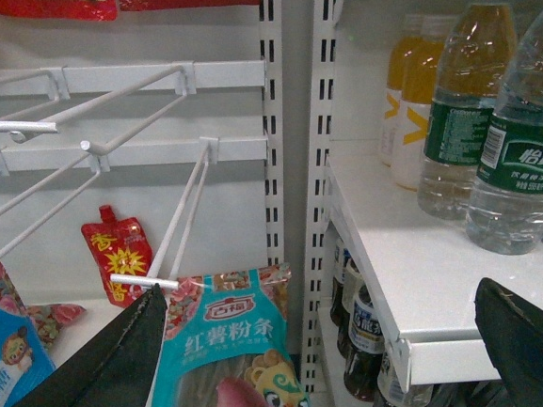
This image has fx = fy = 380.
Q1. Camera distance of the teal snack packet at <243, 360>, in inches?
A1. About 18.2 inches

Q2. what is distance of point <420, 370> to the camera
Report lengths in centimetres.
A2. About 24.5 centimetres

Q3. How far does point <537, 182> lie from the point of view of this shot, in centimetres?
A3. About 28.7 centimetres

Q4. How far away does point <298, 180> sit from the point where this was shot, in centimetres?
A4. About 59.8 centimetres

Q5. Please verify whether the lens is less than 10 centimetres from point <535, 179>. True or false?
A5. False

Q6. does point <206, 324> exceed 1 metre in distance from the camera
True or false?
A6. False

